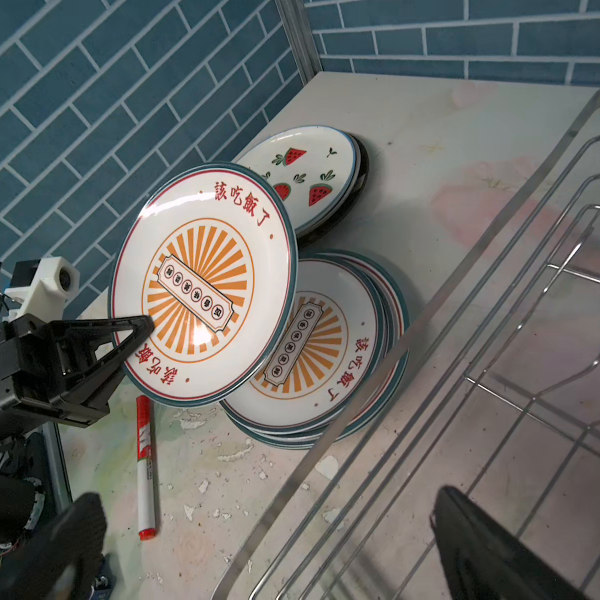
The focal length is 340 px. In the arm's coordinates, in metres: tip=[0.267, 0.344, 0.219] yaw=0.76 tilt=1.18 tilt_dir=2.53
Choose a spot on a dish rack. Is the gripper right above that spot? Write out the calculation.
Dish rack: at (563, 407)
Spot straight below the gripper: (385, 560)
Offset right in the picture ≈ 0.142 m
Offset up in the picture ≈ 0.078 m
Picture right, in the arm's axes = (cos(yaw), sin(yaw)) = (cos(0.76), sin(0.76)) = (0.725, 0.689)
Picture up, in the arm's axes = (-sin(yaw), cos(yaw)) = (-0.689, 0.725)
Move = offset right * picture right + offset up * picture up = 0.142 * (0.725, 0.689) + 0.078 * (-0.689, 0.725) = (0.049, 0.154) m
New position = tip + move = (0.267, 0.344) + (0.049, 0.154) = (0.316, 0.498) m
Distance to move = sqrt(0.049^2 + 0.154^2) = 0.162 m
Lined up (within 0.02 m)? 0.162 >= 0.02, so no
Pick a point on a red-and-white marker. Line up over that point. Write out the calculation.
Red-and-white marker: at (143, 492)
Spot straight below the gripper: (385, 560)
Offset right in the picture ≈ -0.226 m
Offset up in the picture ≈ 0.061 m
Picture right, in the arm's axes = (cos(yaw), sin(yaw)) = (cos(0.76), sin(0.76)) = (0.725, 0.689)
Picture up, in the arm's axes = (-sin(yaw), cos(yaw)) = (-0.689, 0.725)
Move = offset right * picture right + offset up * picture up = -0.226 * (0.725, 0.689) + 0.061 * (-0.689, 0.725) = (-0.206, -0.111) m
New position = tip + move = (0.267, 0.344) + (-0.206, -0.111) = (0.061, 0.233) m
Distance to move = sqrt((-0.206)^2 + (-0.111)^2) = 0.234 m
Lined up to begin with (within 0.02 m)? 0.234 >= 0.02, so no
